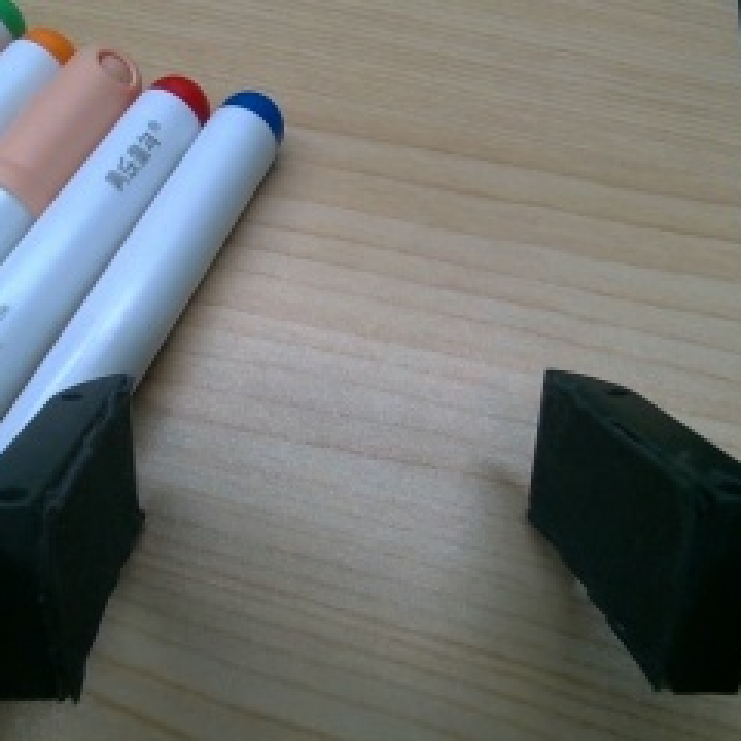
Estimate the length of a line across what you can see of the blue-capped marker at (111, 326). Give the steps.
True size ≈ 1.3 cm
Endpoints: (85, 307), (152, 356)
Size in the image = sqrt((152 - 85)^2 + (356 - 307)^2) = 83 px
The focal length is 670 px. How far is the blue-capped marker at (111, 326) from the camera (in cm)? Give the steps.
Distance from the camera = focal length * true size / size in the image = 670 * 1.3 / 83 = 10.5 cm
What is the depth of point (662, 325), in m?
0.123
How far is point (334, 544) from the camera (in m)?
0.103
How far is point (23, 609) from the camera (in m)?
0.064
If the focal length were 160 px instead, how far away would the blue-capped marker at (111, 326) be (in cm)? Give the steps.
Distance from the camera = focal length * true size / size in the image = 160 * 1.3 / 83 = 2.5 cm
